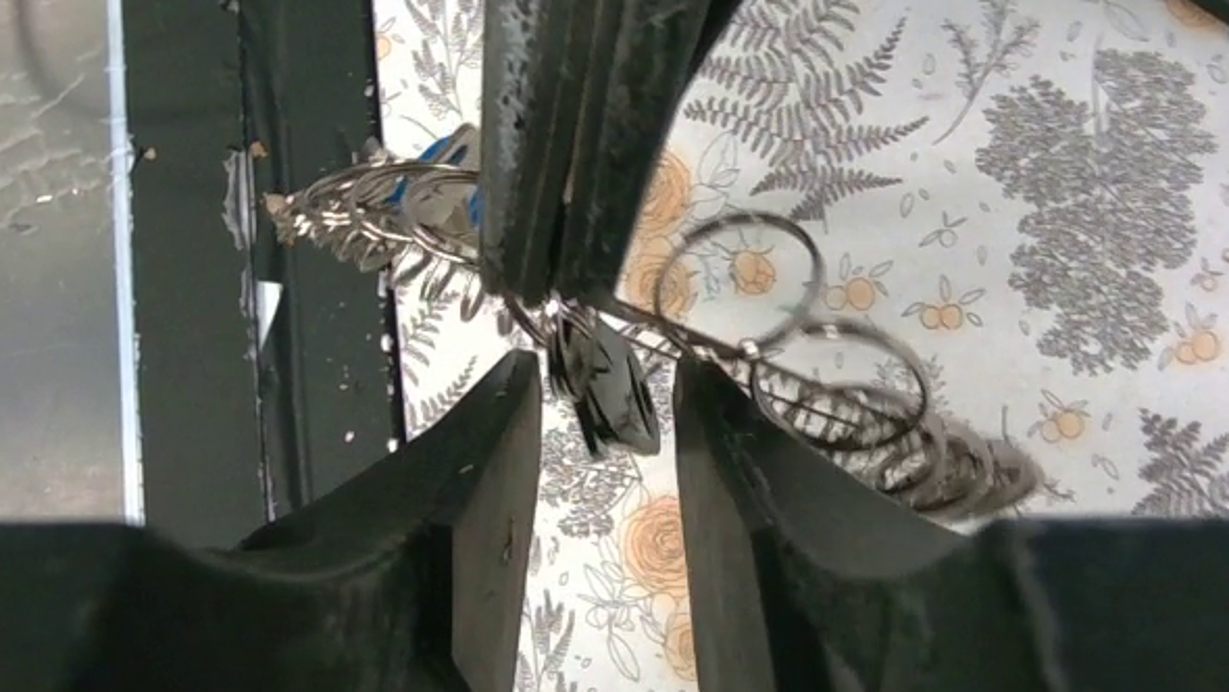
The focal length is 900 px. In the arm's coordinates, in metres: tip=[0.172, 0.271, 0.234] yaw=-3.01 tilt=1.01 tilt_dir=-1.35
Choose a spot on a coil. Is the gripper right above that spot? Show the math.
Coil: pixel (886, 445)
Where the gripper would land: (691, 375)
Gap right in the picture: about 0.076 m
Gap up in the picture: about -0.027 m
Picture right, in the arm's axes = (cos(yaw), sin(yaw)) = (cos(-3.01), sin(-3.01)) = (-0.991, -0.131)
Picture up, in the arm's axes = (-sin(yaw), cos(yaw)) = (0.131, -0.991)
Move = gap right * picture right + gap up * picture up = 0.076 * (-0.991, -0.131) + (-0.027) * (0.131, -0.991) = (-0.079, 0.017) m
Target = tip + move = (0.172, 0.271) + (-0.079, 0.017) = (0.093, 0.288) m
Length of the move = sqrt((-0.079)^2 + 0.017^2) = 0.081 m
Lined up (within 0.02 m)? 0.081 >= 0.02, so no
